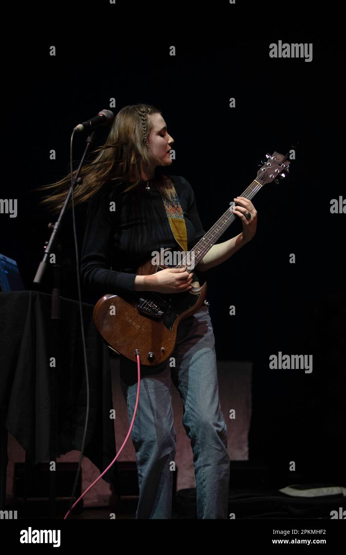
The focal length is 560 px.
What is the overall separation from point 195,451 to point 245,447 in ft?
6.81

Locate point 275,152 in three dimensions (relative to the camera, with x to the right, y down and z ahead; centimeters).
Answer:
(48, -58, 261)

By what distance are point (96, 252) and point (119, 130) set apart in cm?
59

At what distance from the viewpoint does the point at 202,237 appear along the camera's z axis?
246 cm

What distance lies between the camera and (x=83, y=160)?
84.0 inches

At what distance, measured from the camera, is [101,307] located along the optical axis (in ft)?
7.50

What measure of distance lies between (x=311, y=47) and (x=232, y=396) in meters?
2.73

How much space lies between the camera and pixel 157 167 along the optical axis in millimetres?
2604

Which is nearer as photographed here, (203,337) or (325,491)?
(203,337)

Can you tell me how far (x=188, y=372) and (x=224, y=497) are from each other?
501mm

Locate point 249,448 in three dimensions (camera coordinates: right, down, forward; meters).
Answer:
(0.59, 1.31, 4.26)

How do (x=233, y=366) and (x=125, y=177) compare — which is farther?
(x=233, y=366)

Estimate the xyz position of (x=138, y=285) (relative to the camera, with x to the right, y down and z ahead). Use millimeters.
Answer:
(-141, 33, 2244)

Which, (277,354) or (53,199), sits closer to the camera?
(53,199)

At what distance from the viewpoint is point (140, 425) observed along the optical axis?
2.22m

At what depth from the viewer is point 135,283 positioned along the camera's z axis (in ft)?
7.37

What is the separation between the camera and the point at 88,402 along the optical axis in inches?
85.0

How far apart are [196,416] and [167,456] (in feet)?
0.64

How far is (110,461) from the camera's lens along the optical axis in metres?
2.50

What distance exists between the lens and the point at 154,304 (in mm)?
2314

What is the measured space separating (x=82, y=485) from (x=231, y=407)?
3.96ft
